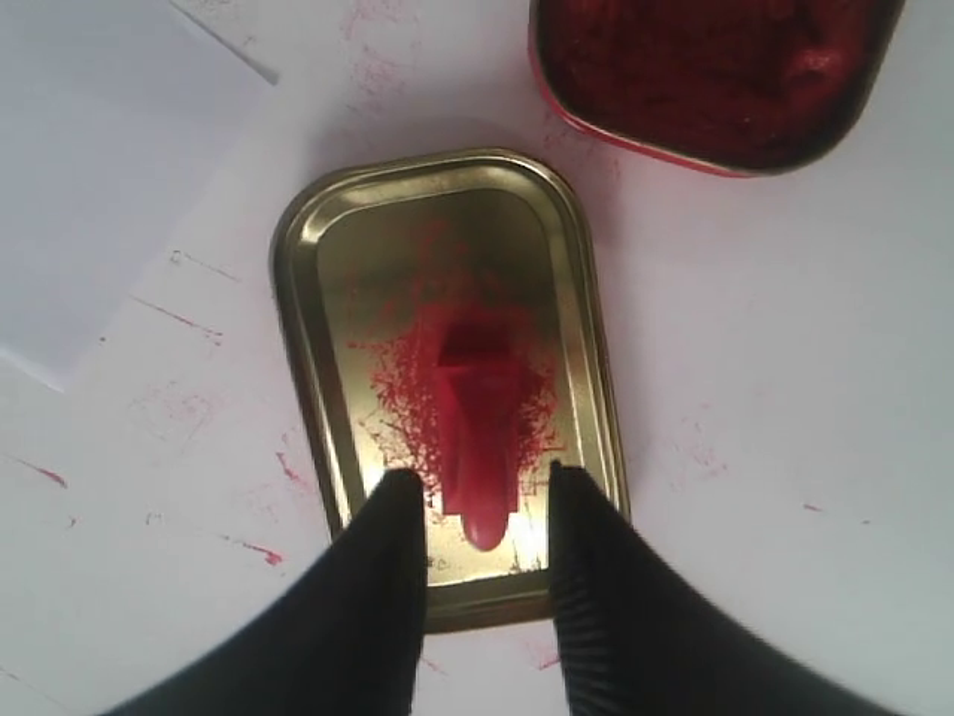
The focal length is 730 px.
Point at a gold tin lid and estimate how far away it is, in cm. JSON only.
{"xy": [298, 299], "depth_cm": 20.0}
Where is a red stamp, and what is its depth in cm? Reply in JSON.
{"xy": [480, 431], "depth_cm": 17.9}
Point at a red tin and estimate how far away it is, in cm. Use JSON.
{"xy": [701, 73], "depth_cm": 18.3}
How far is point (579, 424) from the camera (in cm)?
20.8
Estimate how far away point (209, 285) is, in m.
0.204
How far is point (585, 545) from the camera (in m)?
0.090
